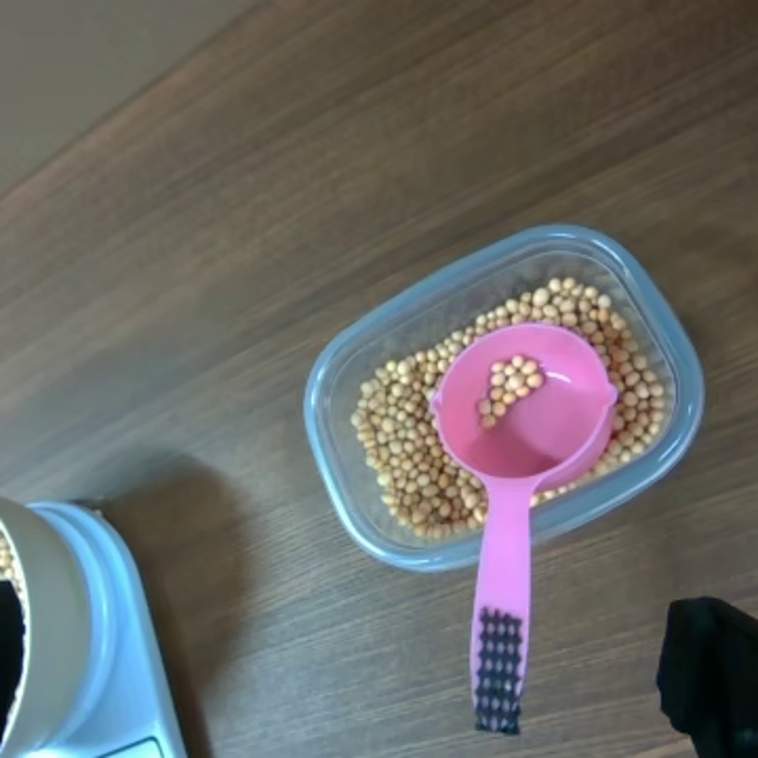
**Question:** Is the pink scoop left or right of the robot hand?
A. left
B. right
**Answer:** B. right

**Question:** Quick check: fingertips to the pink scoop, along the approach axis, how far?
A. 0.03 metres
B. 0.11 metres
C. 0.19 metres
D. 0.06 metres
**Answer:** C. 0.19 metres

